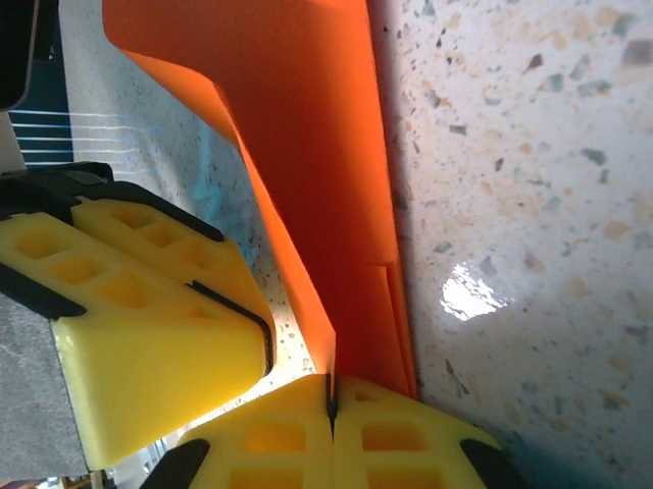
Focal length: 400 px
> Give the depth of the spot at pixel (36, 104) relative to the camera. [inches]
20.4 in
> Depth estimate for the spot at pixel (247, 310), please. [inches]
3.6 in
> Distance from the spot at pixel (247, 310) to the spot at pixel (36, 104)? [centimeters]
59.8 cm
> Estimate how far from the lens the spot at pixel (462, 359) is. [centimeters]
7.0 cm
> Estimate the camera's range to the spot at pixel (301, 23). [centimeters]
8.4 cm
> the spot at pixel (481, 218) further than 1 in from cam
yes
